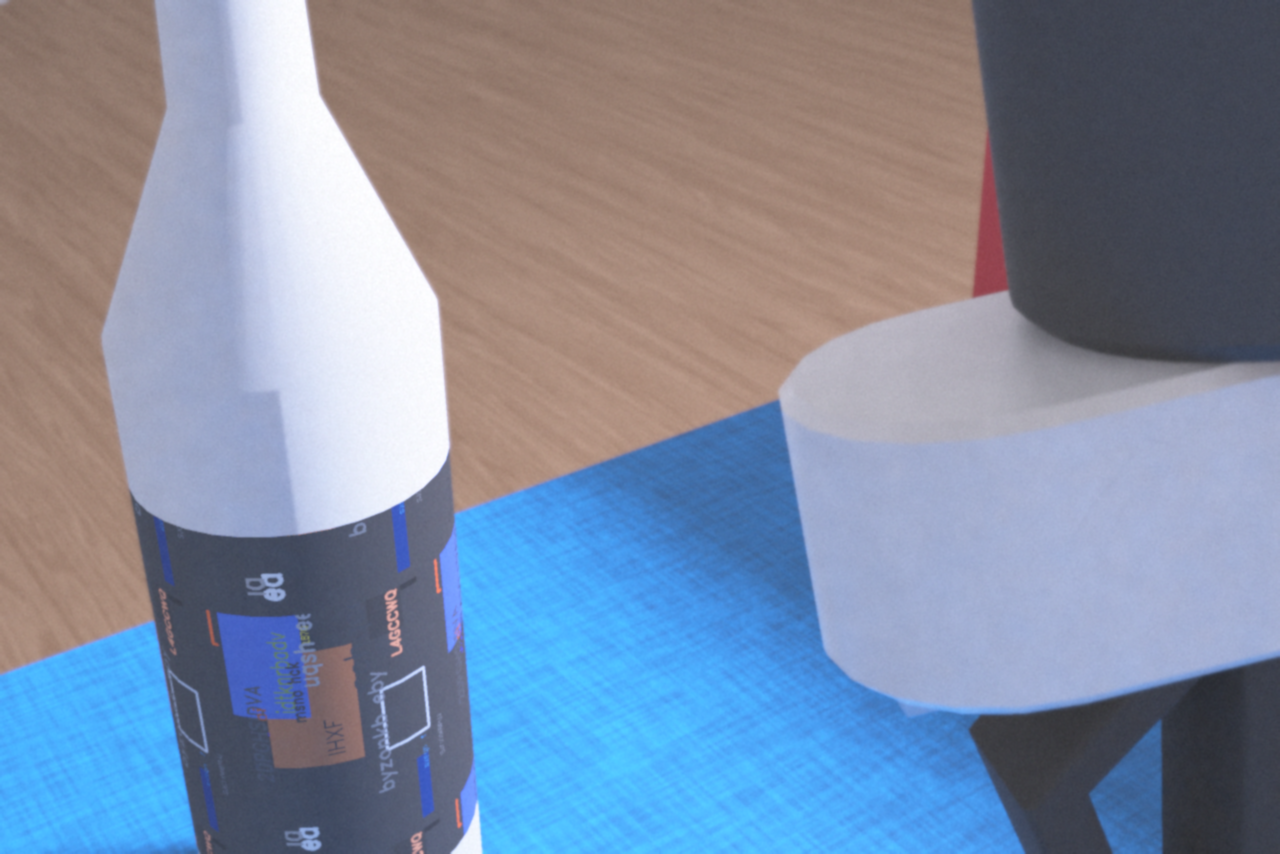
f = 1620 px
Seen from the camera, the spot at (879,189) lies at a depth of 290 cm.
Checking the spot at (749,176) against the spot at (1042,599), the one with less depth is the spot at (1042,599).
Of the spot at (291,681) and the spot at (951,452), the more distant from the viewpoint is the spot at (291,681).
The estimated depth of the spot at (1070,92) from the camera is 18 cm.
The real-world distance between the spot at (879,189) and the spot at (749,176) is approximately 24 cm.
